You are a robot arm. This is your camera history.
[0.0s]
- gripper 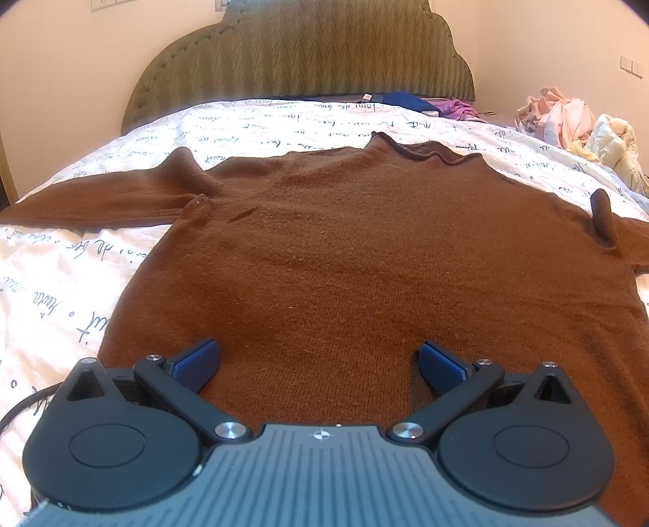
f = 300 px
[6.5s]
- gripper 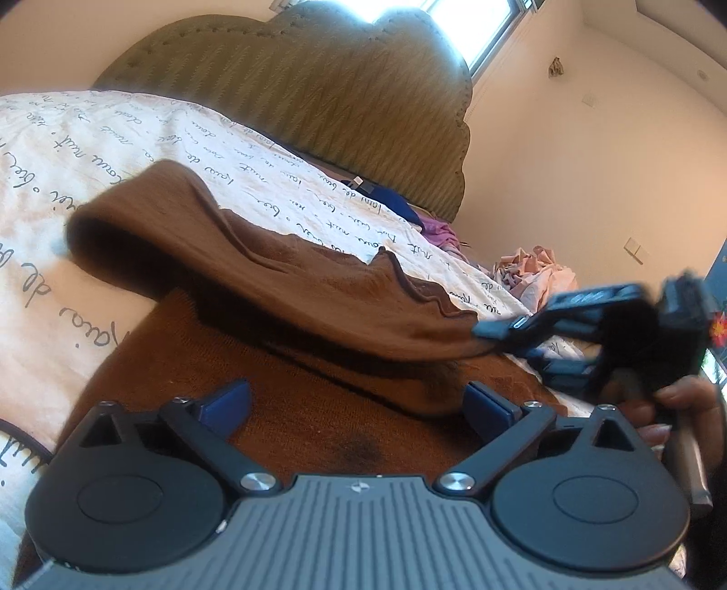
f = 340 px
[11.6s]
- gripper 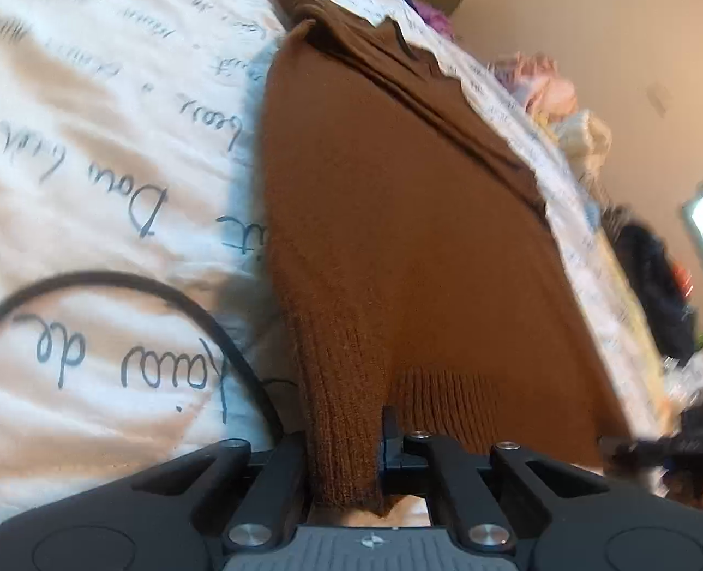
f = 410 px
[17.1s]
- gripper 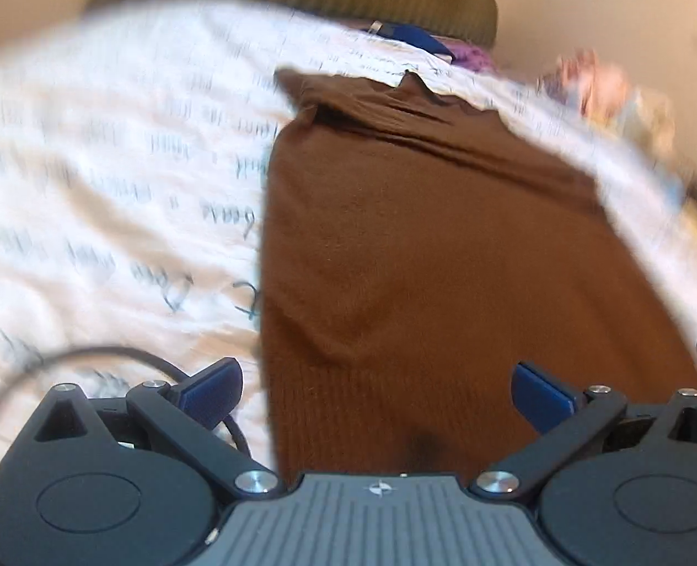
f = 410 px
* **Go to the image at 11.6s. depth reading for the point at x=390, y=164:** 24.9 cm
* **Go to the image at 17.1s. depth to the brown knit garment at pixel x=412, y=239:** 27.9 cm
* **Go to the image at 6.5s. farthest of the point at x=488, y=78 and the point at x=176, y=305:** the point at x=488, y=78
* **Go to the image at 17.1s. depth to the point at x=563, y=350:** 24.3 cm
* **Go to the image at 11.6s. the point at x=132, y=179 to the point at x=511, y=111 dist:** 80.5 cm
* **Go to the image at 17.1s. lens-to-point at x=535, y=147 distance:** 53.4 cm
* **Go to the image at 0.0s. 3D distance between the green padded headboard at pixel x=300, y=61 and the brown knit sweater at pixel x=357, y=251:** 113.0 cm
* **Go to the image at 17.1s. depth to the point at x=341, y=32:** 66.3 cm
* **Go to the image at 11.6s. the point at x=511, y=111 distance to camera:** 73.9 cm
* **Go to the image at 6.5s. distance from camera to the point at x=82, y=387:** 9.6 cm
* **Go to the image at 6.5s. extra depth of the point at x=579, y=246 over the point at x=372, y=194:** 75.9 cm
